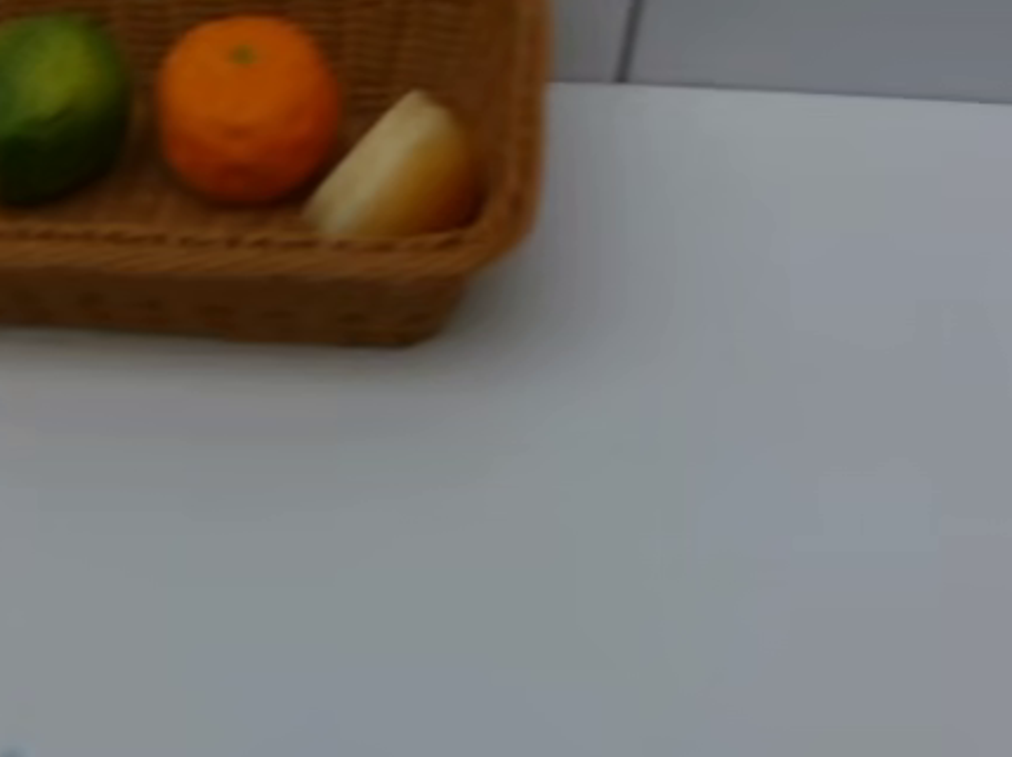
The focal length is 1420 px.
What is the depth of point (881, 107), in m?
0.641
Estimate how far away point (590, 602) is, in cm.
46.3
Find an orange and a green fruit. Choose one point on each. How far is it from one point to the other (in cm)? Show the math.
Orange: at (251, 97), depth ≈ 54.3 cm
Green fruit: at (36, 102), depth ≈ 53.5 cm
Gap in the image plane ≈ 8.0 cm
Depth gap = 54.3 - 53.5 = 0.8 cm
Distance = sqrt(gap in the image plane^2 + depth gap^2) = sqrt(8.0^2 + 0.8^2) = 8.0 cm
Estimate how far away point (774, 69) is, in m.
0.637
